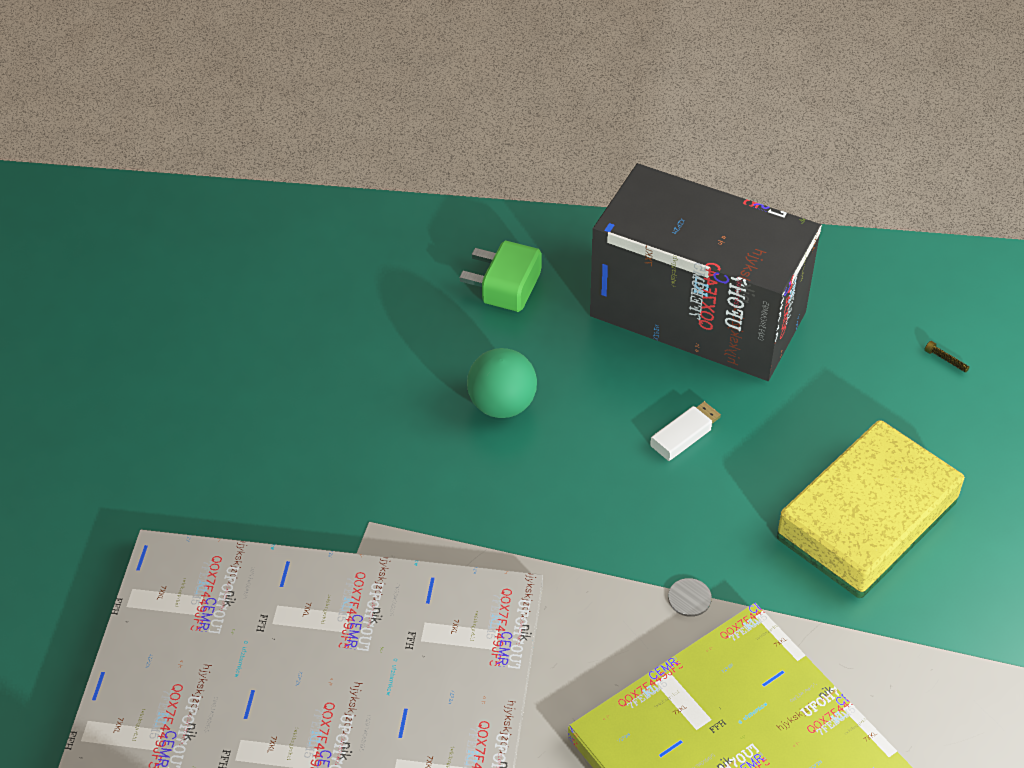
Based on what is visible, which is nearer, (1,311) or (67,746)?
(67,746)

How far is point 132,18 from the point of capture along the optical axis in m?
2.439

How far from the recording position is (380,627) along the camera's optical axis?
0.924m

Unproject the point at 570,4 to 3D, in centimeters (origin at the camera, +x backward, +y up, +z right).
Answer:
(-244.5, 55.4, 8.5)

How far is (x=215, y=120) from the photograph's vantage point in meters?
2.294

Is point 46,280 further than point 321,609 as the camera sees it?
Yes

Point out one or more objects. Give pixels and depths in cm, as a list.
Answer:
- plug (506,275): 107.8 cm
- ball (501,383): 100.3 cm

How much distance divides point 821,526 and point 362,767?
0.289m

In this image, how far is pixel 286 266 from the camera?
1.120 meters

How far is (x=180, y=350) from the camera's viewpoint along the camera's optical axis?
1.074m

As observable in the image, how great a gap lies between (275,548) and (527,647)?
15.9 cm

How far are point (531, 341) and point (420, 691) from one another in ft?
0.878

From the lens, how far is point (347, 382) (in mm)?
1054

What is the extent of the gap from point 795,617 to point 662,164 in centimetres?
135.3

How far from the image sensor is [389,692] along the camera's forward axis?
2.947ft

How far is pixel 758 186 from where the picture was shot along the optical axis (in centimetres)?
219.4

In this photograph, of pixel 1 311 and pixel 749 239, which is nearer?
pixel 749 239

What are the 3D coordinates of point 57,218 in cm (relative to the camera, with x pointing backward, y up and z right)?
(-115.3, 11.4, -31.3)
